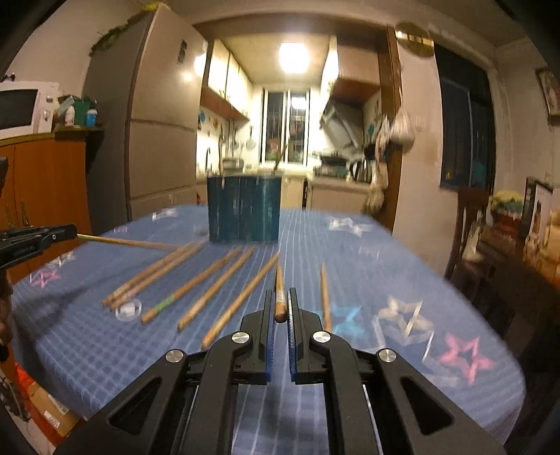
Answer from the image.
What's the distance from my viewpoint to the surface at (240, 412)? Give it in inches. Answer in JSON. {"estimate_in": 4.4}
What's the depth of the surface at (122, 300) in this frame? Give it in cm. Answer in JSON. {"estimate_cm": 21.0}
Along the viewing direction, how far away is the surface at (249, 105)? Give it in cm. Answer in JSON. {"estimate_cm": 291.2}
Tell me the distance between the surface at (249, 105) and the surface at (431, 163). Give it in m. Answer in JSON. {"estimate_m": 2.803}
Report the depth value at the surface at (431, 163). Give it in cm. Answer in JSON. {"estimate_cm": 115.7}
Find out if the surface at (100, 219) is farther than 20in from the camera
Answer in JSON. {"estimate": true}
